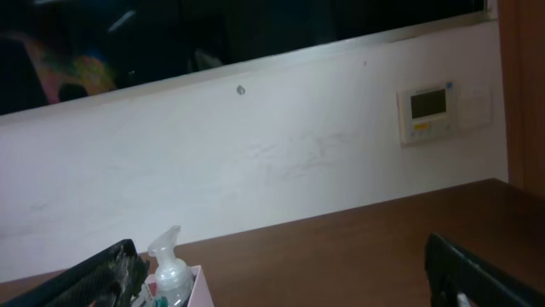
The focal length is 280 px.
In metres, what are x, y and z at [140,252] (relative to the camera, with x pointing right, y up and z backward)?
(-0.321, -0.249, -0.684)

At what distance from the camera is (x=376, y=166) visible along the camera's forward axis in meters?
0.664

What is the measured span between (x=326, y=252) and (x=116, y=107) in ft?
1.764

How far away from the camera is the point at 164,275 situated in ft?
1.165

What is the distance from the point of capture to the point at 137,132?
616 mm

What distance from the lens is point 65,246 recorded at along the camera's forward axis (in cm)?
66.9

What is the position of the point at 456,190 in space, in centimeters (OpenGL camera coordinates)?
(45.3, -9.2, -66.4)

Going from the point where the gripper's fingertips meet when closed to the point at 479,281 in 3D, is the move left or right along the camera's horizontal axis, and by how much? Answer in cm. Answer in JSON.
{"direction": "right", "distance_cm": 5.2}

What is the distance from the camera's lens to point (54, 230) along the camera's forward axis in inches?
25.89

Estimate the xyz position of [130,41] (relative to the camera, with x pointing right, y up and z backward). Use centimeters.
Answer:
(-29.7, 23.7, -58.4)

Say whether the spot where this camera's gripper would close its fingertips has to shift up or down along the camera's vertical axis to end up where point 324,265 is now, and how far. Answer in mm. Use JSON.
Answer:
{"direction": "down", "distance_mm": 171}

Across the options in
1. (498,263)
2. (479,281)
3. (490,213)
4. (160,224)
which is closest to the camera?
(479,281)

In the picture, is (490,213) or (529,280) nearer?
(529,280)

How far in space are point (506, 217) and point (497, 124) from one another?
0.241 metres

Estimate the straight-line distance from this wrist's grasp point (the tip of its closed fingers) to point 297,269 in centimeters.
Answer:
45.5

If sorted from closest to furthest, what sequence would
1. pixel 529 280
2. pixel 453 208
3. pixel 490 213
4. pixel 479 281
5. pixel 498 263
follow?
1. pixel 479 281
2. pixel 529 280
3. pixel 498 263
4. pixel 490 213
5. pixel 453 208

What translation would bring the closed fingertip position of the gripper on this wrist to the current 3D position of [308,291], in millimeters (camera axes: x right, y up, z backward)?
(64, -192, -356)

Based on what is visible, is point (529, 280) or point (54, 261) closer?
point (529, 280)

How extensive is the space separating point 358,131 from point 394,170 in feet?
0.452

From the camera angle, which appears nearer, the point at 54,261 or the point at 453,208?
the point at 453,208

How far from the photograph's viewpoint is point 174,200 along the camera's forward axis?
25.89 inches

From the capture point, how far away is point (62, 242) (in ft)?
2.184

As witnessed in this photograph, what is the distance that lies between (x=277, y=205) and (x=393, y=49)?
441mm

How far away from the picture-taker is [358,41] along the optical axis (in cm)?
59.8

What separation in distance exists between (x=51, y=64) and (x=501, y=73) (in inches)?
38.97

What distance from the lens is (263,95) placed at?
0.611 metres

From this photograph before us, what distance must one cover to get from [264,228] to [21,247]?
58.9cm
